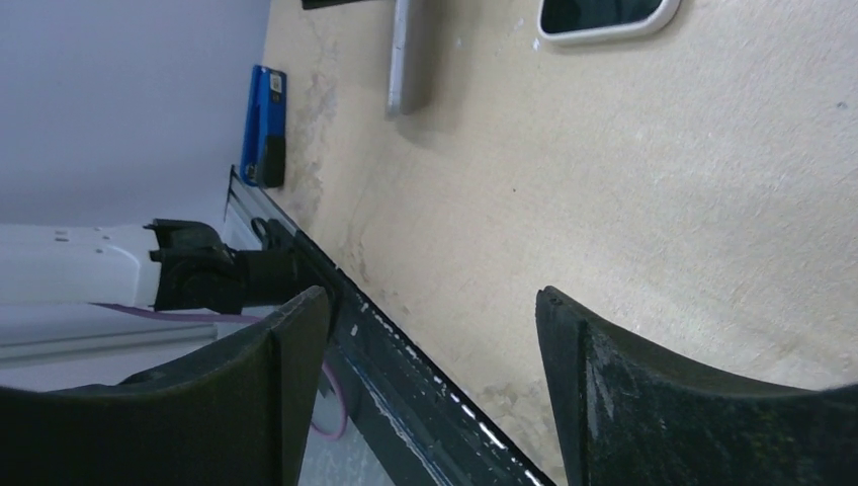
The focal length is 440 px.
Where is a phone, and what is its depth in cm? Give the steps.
Position in the image: (576, 20)
Endpoints: (538, 22), (667, 22)
Apparent span = 667 - 538 = 129 px
Actual span ≈ 6.9 cm
Distance from the camera = focal length * actual span / apparent span = 440 * 6.9 / 129 = 23.5 cm
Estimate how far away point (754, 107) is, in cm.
17.9
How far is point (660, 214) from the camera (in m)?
0.209
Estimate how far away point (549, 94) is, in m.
0.255
